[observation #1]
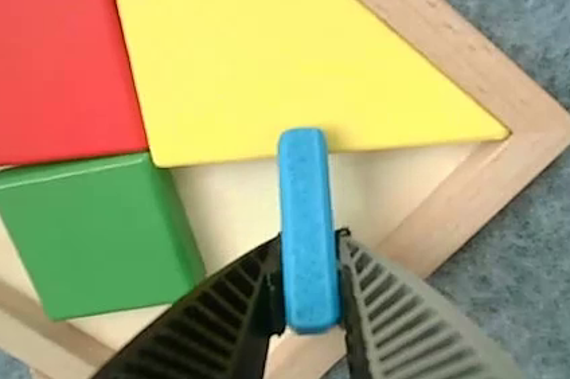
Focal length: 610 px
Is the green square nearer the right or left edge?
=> Left
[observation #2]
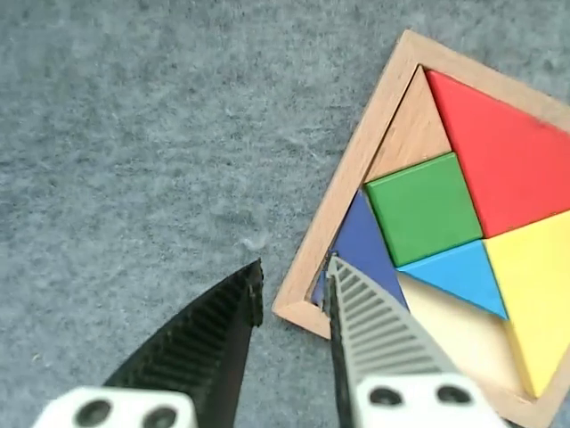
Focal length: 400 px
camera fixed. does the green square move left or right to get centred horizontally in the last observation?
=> Left
